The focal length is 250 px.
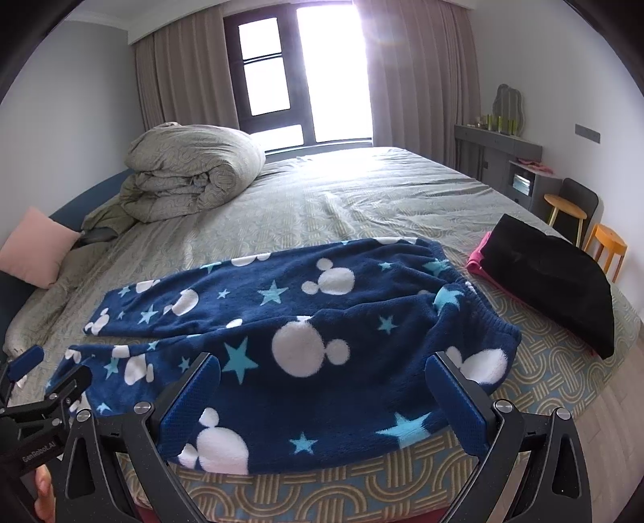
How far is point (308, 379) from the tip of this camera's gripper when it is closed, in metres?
0.147

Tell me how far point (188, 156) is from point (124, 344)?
793 mm

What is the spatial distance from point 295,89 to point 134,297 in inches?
97.26

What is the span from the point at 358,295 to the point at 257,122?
2505 mm

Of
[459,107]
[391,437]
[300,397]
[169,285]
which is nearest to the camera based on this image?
[391,437]

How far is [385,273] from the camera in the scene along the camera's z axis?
395 mm

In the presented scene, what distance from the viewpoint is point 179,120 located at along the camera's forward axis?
1725mm

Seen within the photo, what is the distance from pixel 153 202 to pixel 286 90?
1914mm

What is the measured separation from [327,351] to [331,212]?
0.482m

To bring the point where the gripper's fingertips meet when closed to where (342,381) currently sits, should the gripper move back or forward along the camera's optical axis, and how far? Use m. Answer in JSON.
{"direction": "forward", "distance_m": 0.122}

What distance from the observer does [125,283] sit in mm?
548

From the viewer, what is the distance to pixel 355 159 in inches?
48.58

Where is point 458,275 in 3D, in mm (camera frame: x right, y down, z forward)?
(207, -7, 341)

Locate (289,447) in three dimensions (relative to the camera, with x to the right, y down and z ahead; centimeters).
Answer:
(-3.1, 15.6, 19.2)

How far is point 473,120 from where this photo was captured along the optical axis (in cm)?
195.3

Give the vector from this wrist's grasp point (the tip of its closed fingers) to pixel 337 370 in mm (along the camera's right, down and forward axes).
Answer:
(15, 63, 132)

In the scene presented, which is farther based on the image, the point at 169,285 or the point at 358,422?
the point at 169,285

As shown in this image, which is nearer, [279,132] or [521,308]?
[521,308]

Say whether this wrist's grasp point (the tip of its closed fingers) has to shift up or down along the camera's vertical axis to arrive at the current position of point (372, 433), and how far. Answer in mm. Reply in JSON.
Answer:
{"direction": "down", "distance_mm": 107}

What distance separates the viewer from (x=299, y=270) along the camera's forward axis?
44.0 centimetres

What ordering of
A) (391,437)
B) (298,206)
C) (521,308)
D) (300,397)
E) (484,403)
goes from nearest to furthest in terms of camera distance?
(484,403)
(391,437)
(300,397)
(521,308)
(298,206)

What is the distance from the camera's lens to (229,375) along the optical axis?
0.270 m

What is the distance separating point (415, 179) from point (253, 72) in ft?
7.185

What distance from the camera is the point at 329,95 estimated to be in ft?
6.633

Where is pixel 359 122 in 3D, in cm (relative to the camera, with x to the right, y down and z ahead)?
(38.3, -165.7, 220.6)

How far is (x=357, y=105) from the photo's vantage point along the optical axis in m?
2.088

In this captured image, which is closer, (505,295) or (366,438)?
(366,438)
